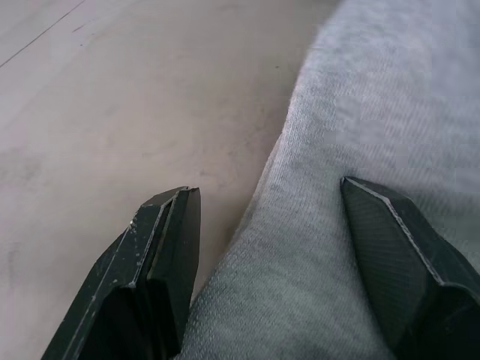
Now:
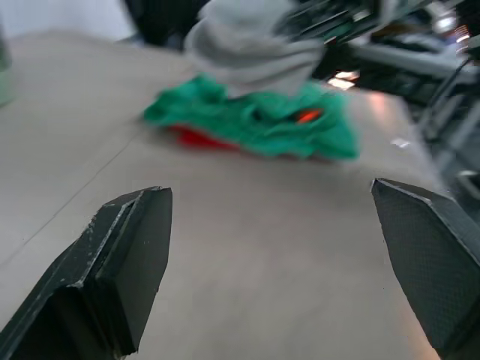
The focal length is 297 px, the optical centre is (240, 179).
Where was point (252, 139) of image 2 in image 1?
out of view
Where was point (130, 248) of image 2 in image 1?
on the gripper
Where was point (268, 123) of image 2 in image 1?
out of view
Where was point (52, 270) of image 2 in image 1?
on the gripper
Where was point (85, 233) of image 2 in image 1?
on the gripper
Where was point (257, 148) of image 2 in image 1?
out of view
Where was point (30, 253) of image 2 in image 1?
out of view
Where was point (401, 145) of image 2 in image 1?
out of view
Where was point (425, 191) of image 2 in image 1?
on the gripper
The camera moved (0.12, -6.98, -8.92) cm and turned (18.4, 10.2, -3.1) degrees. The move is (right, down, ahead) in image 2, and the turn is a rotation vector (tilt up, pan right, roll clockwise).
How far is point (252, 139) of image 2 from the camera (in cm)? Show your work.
In image 1: out of view, so can't triangulate
Depth ≈ 34.9 cm
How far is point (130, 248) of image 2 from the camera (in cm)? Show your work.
In image 1: it moves with the camera, so can't triangulate
Depth ≈ 6.2 cm
